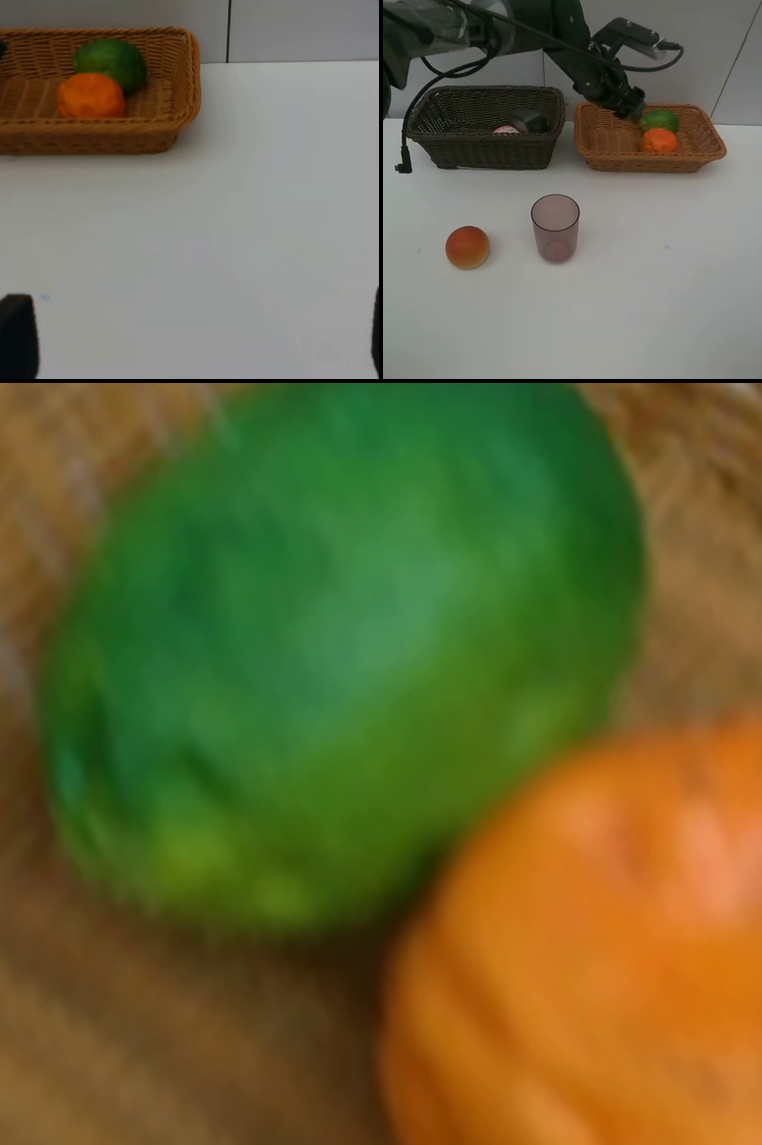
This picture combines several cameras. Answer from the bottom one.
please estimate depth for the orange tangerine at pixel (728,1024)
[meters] around 0.202 meters
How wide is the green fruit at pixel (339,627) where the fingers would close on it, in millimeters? around 55 millimeters
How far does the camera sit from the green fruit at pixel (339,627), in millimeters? around 212 millimeters
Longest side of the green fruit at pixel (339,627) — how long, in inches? around 3.1 inches
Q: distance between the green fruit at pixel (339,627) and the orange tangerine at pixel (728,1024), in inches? around 2.3 inches
